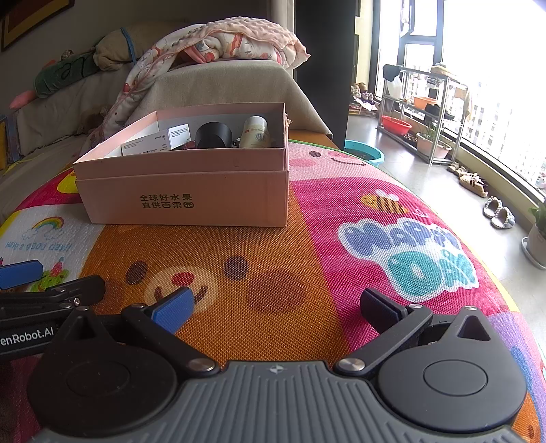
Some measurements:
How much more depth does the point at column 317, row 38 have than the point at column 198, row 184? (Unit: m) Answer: The extra depth of the point at column 317, row 38 over the point at column 198, row 184 is 0.586 metres.
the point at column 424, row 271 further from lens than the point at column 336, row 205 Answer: nope
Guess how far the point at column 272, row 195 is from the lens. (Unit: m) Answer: The range from the camera to the point at column 272, row 195 is 0.191 metres.
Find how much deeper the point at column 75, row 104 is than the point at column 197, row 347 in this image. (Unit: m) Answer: The range offset of the point at column 75, row 104 beyond the point at column 197, row 347 is 0.662 metres.
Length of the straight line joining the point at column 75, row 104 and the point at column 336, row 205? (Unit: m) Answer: The point at column 75, row 104 and the point at column 336, row 205 sit about 1.258 metres from each other.
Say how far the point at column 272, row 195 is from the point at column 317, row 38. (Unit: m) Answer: distance from the point at column 272, row 195 to the point at column 317, row 38 is roughly 0.939 metres
